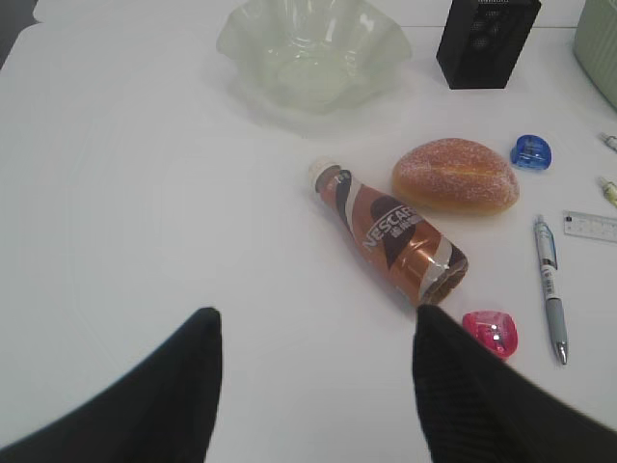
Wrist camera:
Query: i need the depth for point (x=301, y=408)
Result: 34.2 centimetres
Query: Find the distance between point (x=359, y=434) and the camera.
Result: 33.2 centimetres
Query: Tell me which of point (x=152, y=100) and the coffee near (x=389, y=231) is more distant from the lens.
Result: point (x=152, y=100)
Query: What's the depth to point (x=67, y=204)?
Result: 44.6 centimetres
Query: Tell me the distance from the viewpoint to point (x=22, y=47).
Result: 59.5 centimetres
